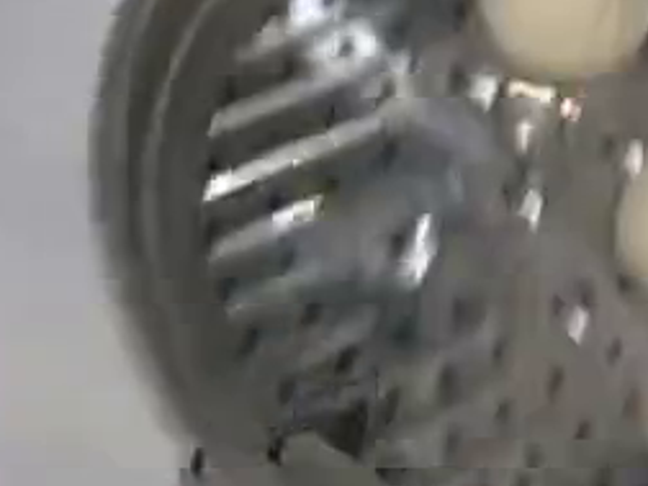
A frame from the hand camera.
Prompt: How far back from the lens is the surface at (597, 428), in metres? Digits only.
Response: 0.338

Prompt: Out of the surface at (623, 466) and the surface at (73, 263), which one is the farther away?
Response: surface at (73, 263)

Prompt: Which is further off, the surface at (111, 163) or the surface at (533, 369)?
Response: surface at (533, 369)

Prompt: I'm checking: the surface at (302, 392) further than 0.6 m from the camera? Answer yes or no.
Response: no

